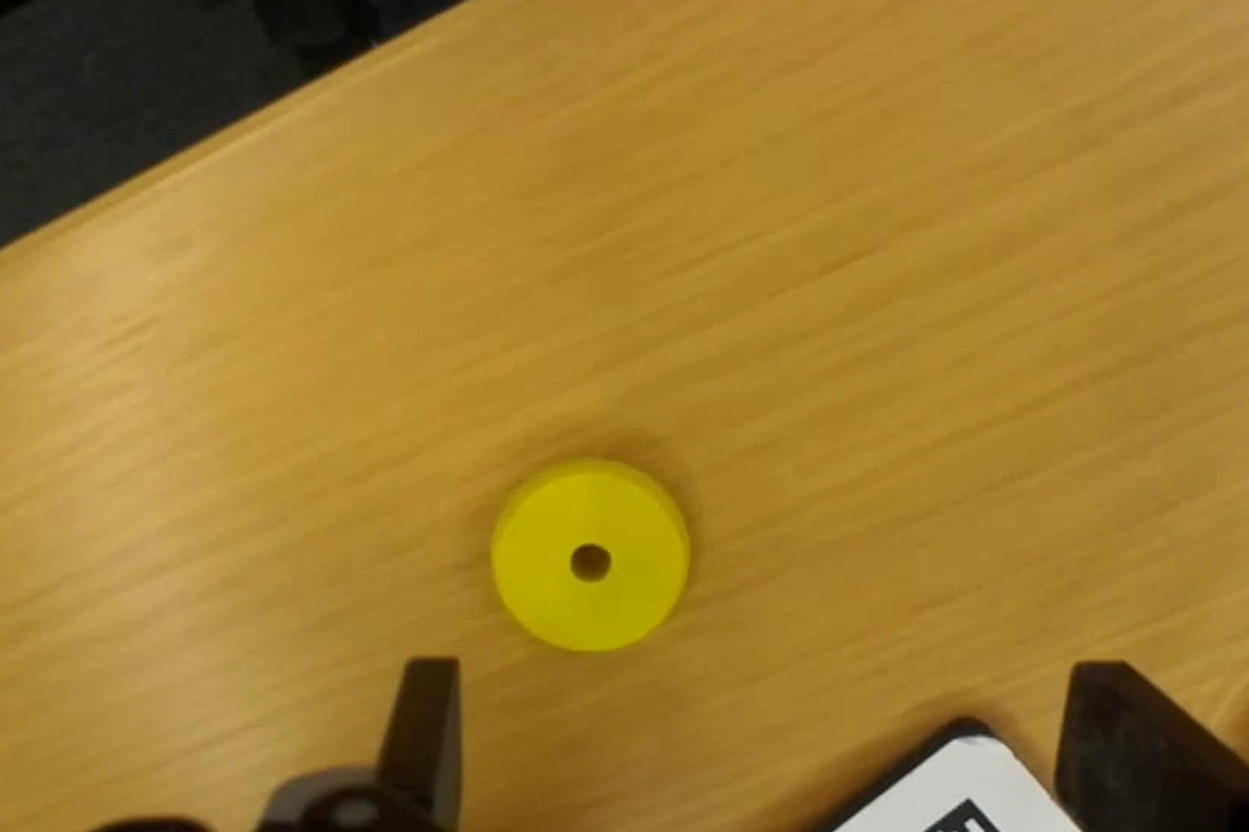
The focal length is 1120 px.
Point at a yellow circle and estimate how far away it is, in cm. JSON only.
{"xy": [552, 556], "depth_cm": 20.4}
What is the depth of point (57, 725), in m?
0.232
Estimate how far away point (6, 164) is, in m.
1.040
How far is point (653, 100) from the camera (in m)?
0.192
